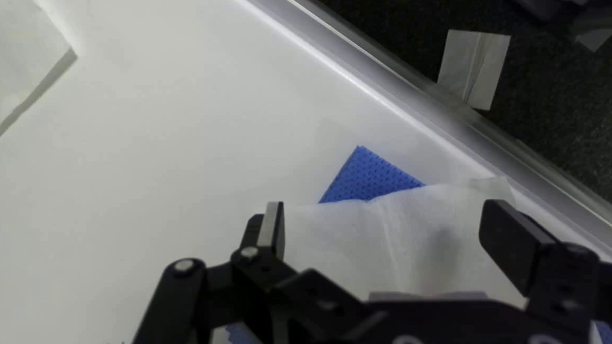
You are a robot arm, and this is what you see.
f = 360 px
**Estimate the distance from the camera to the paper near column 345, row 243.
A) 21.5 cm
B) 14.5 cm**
A

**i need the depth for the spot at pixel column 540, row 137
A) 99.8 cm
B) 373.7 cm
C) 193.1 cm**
A

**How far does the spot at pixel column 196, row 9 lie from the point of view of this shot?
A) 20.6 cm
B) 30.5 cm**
A

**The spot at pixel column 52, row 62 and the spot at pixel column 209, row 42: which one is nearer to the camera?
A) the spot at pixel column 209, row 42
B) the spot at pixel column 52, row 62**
A

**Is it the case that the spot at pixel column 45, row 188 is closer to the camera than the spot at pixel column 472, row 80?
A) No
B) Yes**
B

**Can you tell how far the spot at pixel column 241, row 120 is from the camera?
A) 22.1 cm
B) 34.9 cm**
A

